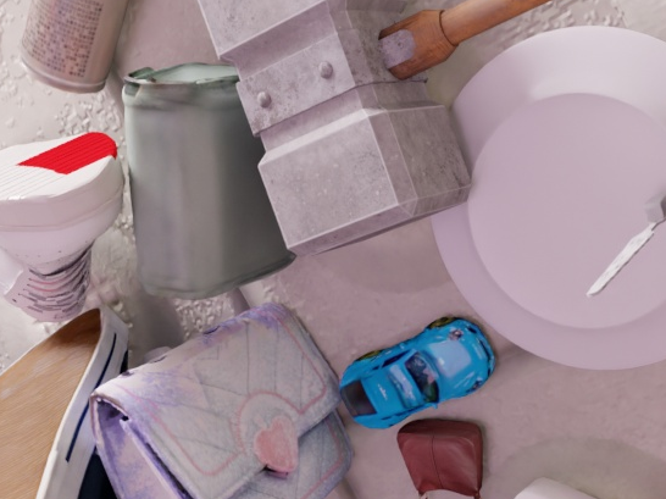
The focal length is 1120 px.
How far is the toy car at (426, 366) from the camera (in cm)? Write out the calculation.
Opposite edges: (347, 408), (488, 339)
Physical size ≈ 9.5 cm
Size in the image = √((488 - 347)² + (408 - 339)²) = 157 px
Distance = focal length × physical size / size in the image = 1120 × 9.5 / 157 = 67.8 cm
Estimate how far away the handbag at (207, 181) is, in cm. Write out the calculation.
Opposite edges: (193, 63), (219, 295)
Physical size ≈ 13.4 cm
Size in the image = √((219 - 193)² + (295 - 63)²) = 233 px
Distance = focal length × physical size / size in the image = 1120 × 13.4 / 233 = 64.4 cm
